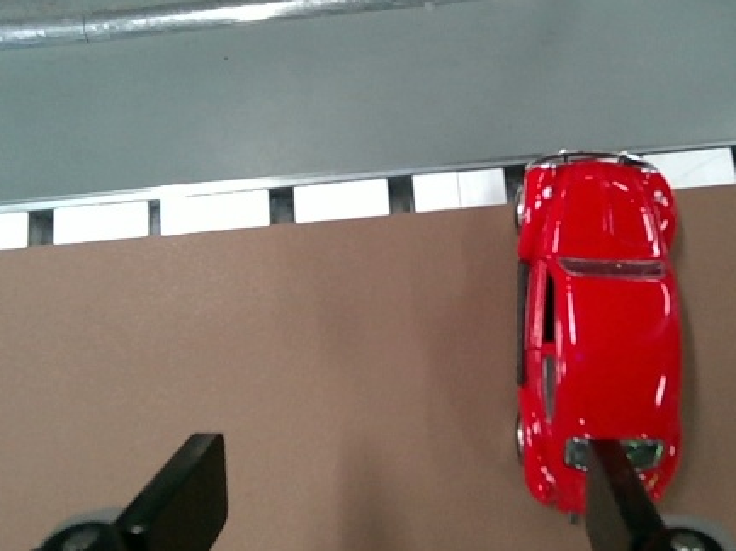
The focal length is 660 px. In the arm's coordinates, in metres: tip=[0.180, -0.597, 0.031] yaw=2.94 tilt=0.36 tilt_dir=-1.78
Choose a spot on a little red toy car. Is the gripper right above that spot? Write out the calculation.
Little red toy car: at (595, 213)
Going straight down, the gripper lands at: (419, 442)
Error right in the image ≈ 0.053 m
Error up in the image ≈ 0.065 m
Image right, in the arm's axes = (cos(yaw), sin(yaw)) = (cos(2.94), sin(2.94)) = (-0.980, 0.200)
Image up, in the arm's axes = (-sin(yaw), cos(yaw)) = (-0.200, -0.980)
Move = error right × image right + error up × image up = 0.053 × (-0.980, 0.200) + 0.065 × (-0.200, -0.980) = (-0.065, -0.053) m
Target = tip + move = (0.180, -0.597) + (-0.065, -0.053) = (0.115, -0.650) m
Length of the move = √((-0.065)² + (-0.053)²) = 0.084 m
Lined up (within 0.02 m)? 0.084 ≥ 0.02, so no
